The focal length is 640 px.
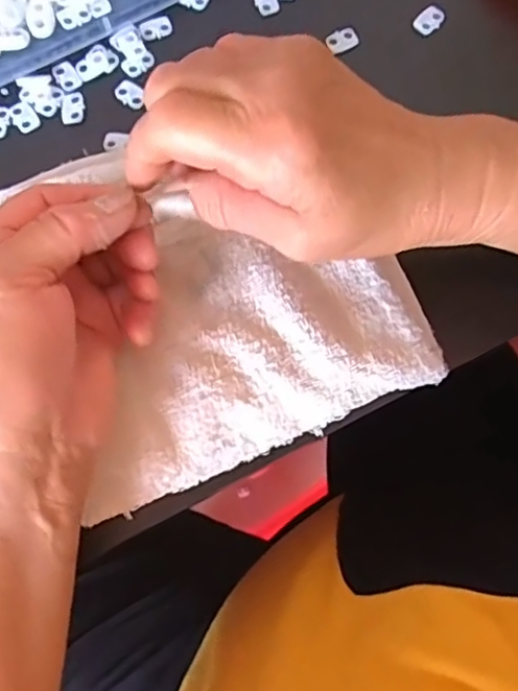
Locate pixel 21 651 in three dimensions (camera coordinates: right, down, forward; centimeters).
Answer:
(-8.6, 11.1, 23.6)

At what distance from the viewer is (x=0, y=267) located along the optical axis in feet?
0.743

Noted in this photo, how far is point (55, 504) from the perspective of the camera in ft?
0.781

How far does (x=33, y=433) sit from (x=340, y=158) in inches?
5.66

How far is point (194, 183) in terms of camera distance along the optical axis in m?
0.246

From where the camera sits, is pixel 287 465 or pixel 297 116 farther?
pixel 287 465

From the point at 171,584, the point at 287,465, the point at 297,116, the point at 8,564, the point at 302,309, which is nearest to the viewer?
the point at 297,116

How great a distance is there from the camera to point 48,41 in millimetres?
350

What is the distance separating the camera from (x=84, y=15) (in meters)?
0.352

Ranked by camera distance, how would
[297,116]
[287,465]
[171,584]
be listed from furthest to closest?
1. [287,465]
2. [171,584]
3. [297,116]

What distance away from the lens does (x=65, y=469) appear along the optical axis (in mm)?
238

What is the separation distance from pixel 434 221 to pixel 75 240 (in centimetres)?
13.6

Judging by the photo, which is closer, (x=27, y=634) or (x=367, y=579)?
(x=27, y=634)

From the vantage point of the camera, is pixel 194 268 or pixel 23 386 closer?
pixel 23 386

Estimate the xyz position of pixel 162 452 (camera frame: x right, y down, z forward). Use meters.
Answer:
(-0.043, 0.048, 0.289)

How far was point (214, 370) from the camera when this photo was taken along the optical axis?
0.296 meters

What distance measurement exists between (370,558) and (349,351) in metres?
0.320

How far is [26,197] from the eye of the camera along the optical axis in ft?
0.852

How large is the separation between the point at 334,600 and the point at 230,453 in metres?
0.084

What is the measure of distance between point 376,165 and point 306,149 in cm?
3.3

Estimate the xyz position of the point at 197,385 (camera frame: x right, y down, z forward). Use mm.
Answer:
(-28, 18, 293)

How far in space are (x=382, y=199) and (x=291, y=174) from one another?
0.039m

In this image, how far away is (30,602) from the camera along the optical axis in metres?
0.237
